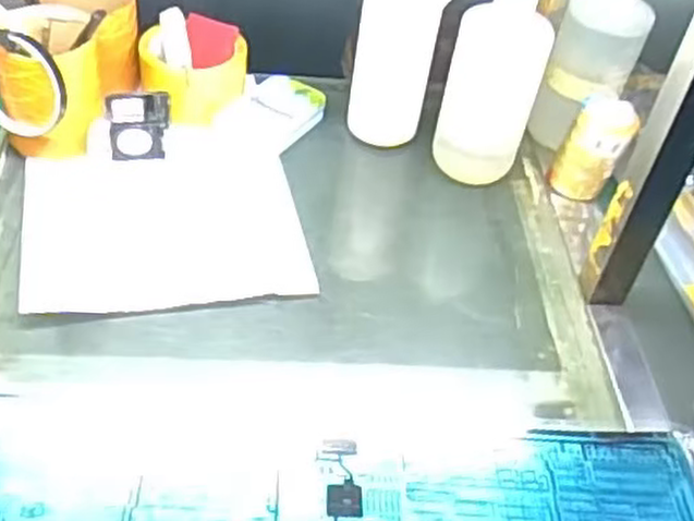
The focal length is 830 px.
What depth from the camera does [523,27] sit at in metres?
0.646

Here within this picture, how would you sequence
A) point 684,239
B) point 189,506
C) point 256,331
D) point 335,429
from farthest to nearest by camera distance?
point 684,239, point 256,331, point 335,429, point 189,506

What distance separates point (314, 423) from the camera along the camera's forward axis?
532 mm

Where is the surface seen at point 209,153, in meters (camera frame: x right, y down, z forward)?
(-0.119, -0.093, 0.710)

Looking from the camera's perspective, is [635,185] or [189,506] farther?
[635,185]

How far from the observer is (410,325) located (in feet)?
1.986

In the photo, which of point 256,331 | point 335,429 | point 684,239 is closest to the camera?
point 335,429

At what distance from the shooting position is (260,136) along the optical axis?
727 mm

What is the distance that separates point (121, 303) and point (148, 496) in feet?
0.534

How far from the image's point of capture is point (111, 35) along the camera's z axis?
0.713 meters

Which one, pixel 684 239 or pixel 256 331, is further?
pixel 684 239

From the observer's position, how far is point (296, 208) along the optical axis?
0.676 m

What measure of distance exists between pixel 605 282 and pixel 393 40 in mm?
267

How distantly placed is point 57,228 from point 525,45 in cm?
39.3

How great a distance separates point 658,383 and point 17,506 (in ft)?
1.428

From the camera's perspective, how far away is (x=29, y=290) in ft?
1.909

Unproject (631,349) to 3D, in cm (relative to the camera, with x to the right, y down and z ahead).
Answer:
(21.1, 6.6, 62.3)

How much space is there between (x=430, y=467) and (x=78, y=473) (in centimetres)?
21.4

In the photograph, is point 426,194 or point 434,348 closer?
point 434,348

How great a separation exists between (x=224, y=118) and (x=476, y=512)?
0.405 meters

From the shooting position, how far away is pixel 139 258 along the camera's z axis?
0.626 m

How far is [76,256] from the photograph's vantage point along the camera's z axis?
2.024ft

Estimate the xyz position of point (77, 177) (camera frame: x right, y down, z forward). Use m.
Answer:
(-0.222, -0.069, 0.673)
